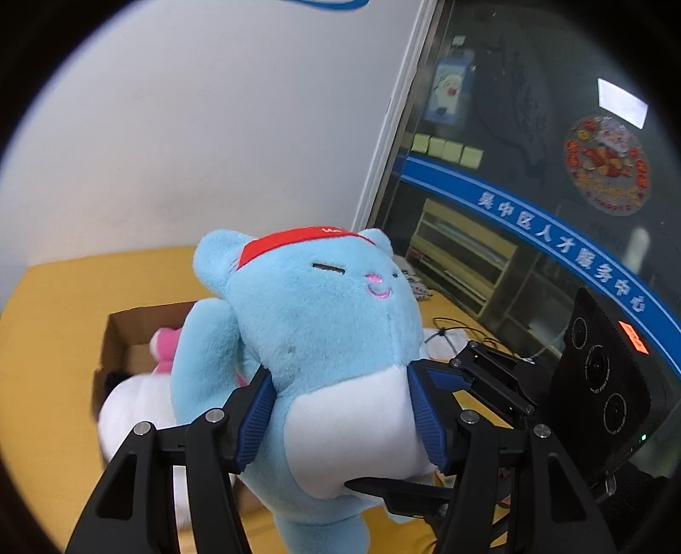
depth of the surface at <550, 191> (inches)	22.6
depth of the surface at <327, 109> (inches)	28.7
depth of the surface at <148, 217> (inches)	23.8
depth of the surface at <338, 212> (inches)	40.6
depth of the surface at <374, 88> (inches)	29.7
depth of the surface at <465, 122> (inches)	29.5
